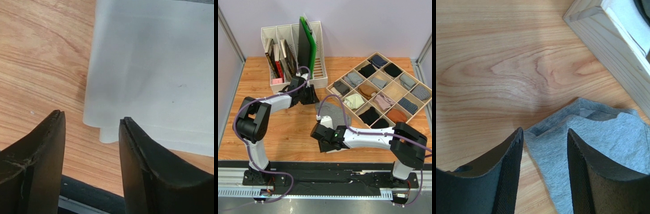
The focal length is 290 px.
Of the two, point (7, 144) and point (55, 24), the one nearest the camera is point (55, 24).
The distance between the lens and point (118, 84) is 16.2 centimetres.
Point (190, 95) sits 16.1 centimetres from the camera.
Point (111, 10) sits 14.4 centimetres from the camera.
